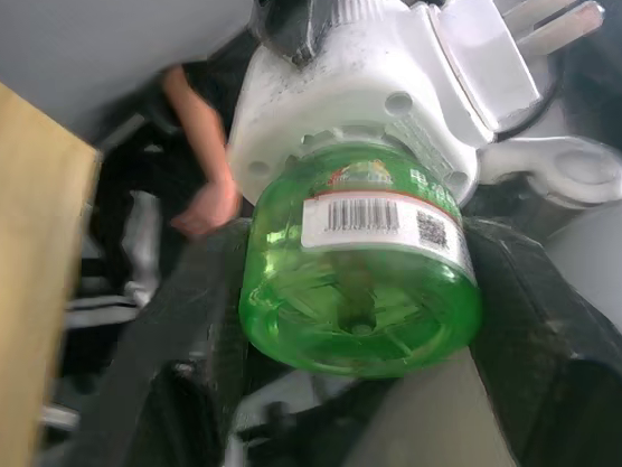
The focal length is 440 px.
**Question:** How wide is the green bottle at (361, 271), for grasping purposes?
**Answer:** 3.9 cm

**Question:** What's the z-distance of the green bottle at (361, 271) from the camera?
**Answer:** 6.8 cm

